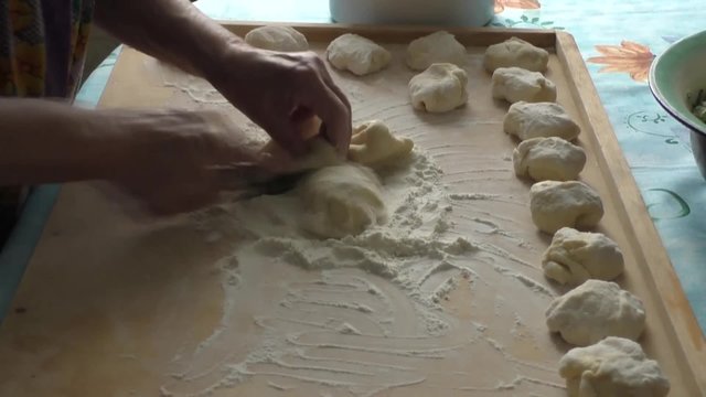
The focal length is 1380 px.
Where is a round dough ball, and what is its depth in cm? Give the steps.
Pixel: (596, 313)
Edges: (546, 315), (643, 311)
Apparent span = √((643 - 546)² + (315 - 311)²) = 97 px
Physical span ≈ 7.8 cm
Depth = focal length × physical span / apparent span = 1380 × 7.8 / 97 = 111.0 cm
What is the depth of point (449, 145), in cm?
133.6
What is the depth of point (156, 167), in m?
1.135
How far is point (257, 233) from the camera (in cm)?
121.0
